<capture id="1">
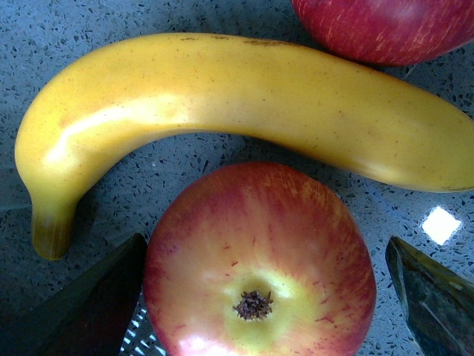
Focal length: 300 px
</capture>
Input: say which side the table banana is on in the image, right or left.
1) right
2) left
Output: 2)
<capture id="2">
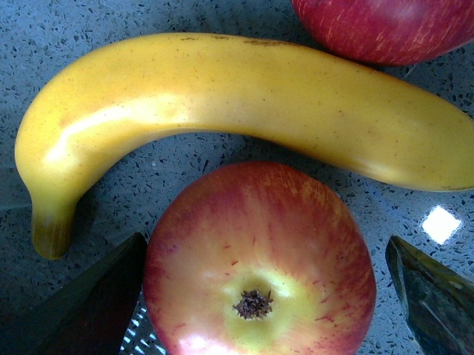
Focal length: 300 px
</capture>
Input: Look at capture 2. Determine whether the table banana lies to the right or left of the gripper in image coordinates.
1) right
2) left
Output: 2)
